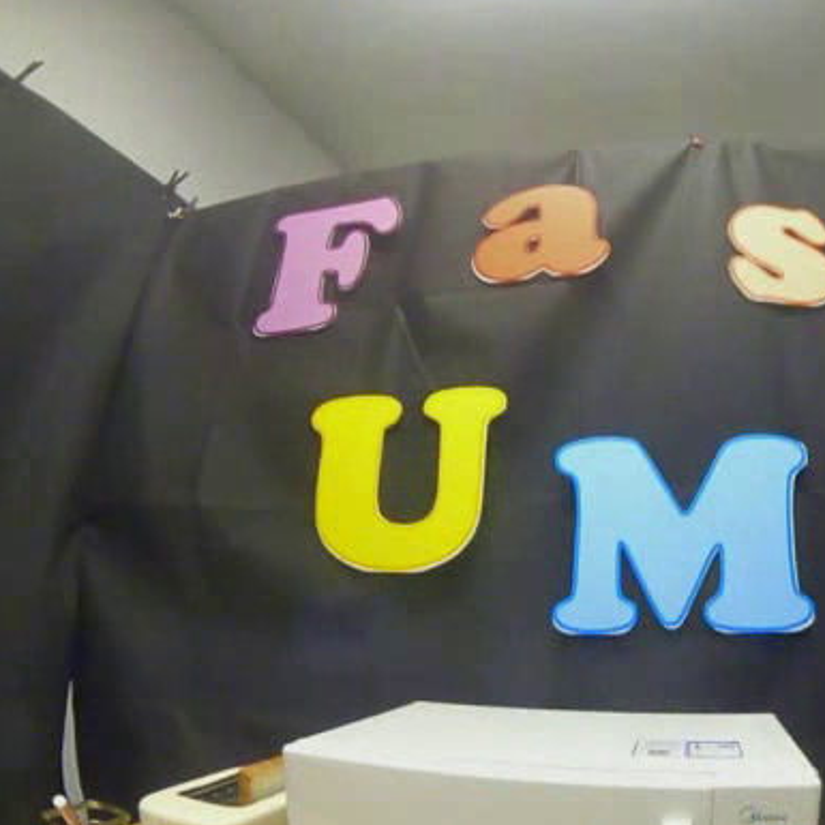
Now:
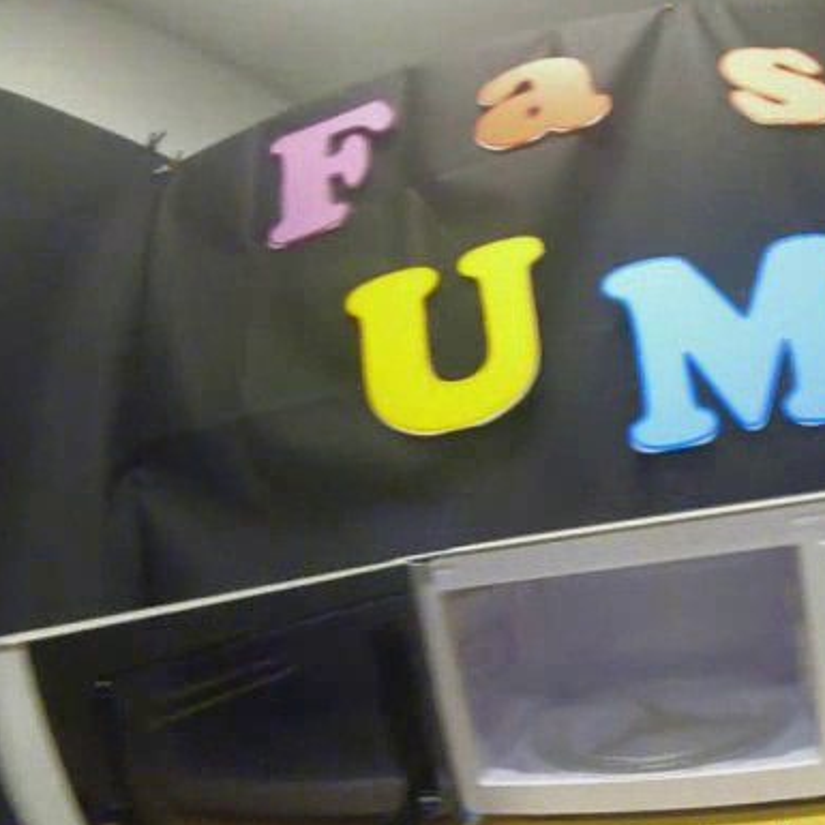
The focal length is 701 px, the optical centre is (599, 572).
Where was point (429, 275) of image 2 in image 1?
[395, 407]
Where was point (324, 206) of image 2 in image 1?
[313, 304]
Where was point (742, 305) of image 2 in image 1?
[685, 501]
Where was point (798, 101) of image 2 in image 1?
[795, 276]
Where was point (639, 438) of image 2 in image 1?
[560, 618]
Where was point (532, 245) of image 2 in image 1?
[498, 398]
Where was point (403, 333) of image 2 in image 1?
[360, 462]
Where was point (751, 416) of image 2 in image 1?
[670, 615]
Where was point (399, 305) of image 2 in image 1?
[361, 431]
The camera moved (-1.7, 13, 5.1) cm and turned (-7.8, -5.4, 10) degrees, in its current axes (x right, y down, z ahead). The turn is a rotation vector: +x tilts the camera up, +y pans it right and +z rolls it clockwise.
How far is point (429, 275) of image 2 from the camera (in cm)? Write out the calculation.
Same point in image 1: (395, 407)
Lens distortion: too large to triangulate
Estimated depth ≈ 93.8 cm
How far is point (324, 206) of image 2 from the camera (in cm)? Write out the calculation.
Same point in image 1: (313, 304)
Lens distortion: too large to triangulate
Estimated depth ≈ 98.0 cm
